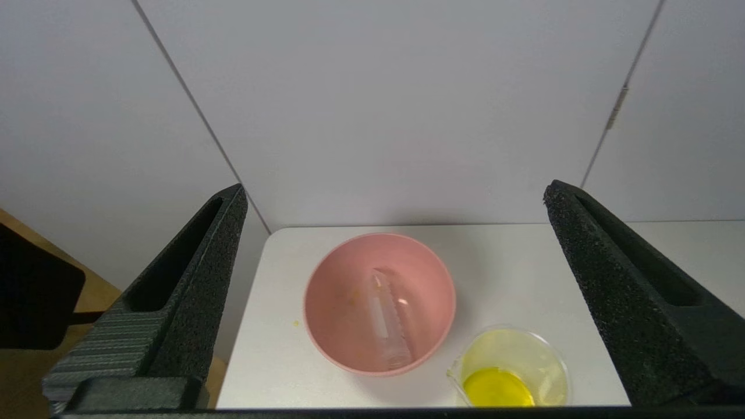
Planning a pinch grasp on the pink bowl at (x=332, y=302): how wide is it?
149 mm.
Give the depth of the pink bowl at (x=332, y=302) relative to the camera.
416 mm.
